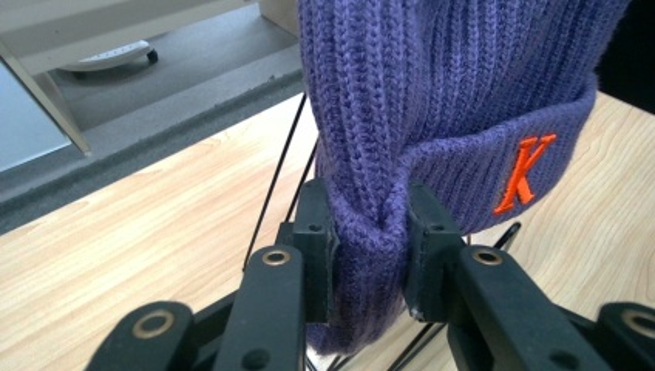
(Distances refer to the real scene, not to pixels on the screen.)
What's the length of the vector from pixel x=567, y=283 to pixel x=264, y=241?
~29.9 cm
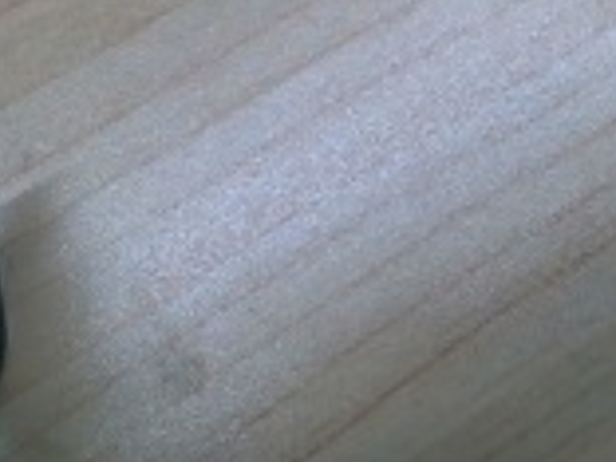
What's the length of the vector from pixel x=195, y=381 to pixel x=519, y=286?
~3.9 cm
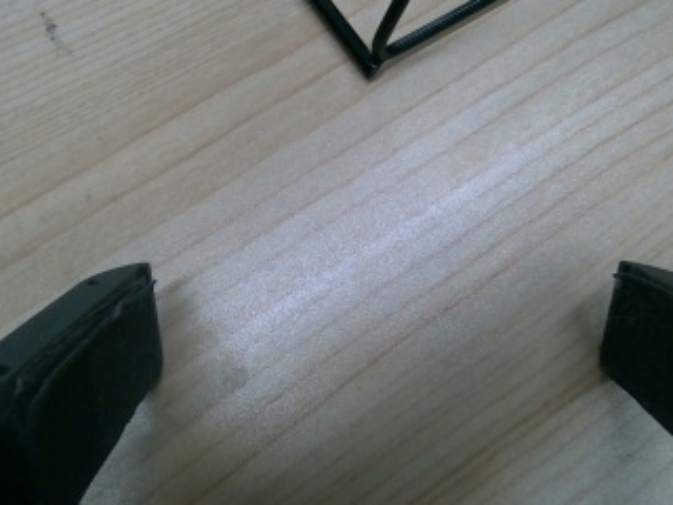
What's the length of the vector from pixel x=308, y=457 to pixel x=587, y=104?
~10.8 cm
